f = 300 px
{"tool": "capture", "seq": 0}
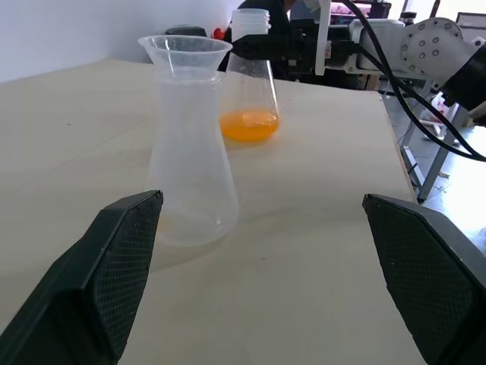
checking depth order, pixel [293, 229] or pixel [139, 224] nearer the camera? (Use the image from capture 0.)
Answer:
pixel [139, 224]
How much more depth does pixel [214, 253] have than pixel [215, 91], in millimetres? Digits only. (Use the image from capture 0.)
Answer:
46
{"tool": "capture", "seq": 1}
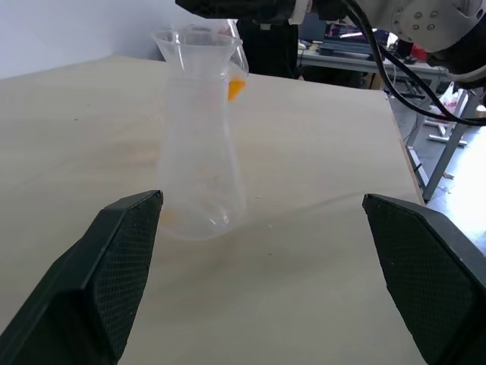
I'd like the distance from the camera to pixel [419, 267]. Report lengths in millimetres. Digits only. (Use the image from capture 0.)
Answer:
72
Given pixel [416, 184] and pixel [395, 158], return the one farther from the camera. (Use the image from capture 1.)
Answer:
pixel [395, 158]
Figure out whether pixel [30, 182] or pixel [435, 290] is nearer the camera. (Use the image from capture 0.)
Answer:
pixel [435, 290]
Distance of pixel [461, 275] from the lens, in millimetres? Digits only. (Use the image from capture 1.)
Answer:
60
